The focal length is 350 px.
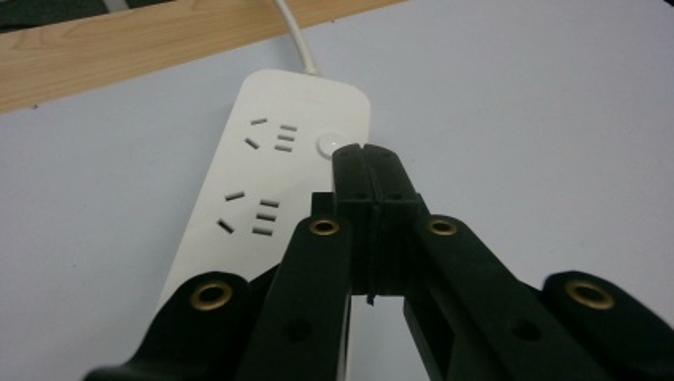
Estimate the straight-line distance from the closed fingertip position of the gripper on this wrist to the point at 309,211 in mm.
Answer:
40

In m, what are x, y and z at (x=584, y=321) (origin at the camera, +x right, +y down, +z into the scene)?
(0.039, 0.021, 0.054)

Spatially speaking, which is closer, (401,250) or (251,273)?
(401,250)

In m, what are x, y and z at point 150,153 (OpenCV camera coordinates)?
(-0.099, -0.020, 0.181)

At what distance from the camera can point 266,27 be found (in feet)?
0.930

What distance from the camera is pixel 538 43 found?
309 millimetres

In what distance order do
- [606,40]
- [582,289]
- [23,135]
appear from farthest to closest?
[606,40]
[23,135]
[582,289]

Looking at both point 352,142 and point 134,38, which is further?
point 134,38

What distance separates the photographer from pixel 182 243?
0.127 meters

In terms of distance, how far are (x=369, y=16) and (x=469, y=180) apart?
0.548ft

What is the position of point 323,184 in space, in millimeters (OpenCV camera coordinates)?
(-6, -3, 150)

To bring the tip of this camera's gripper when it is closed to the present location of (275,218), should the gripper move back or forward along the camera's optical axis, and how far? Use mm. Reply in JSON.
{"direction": "forward", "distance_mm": 30}

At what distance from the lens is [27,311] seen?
0.134m

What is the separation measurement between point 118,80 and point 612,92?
15.01 inches

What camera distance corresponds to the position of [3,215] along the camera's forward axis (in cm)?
15.3

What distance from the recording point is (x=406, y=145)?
216 mm

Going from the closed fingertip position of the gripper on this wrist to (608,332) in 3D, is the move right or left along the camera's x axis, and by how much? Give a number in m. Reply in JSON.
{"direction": "right", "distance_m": 0.037}

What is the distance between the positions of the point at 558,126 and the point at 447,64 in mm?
94

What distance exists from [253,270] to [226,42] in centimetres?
20.9

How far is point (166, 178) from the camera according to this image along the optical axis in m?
0.175

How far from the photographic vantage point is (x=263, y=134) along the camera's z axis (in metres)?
0.159

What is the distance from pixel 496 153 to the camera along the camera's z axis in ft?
0.741

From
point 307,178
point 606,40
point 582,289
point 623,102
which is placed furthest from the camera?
point 606,40

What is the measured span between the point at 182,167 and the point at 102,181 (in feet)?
0.121

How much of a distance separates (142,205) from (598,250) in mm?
248

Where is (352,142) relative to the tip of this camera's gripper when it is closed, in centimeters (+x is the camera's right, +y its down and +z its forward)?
(0.2, -1.9, 5.7)

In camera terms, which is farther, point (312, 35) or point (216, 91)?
point (312, 35)
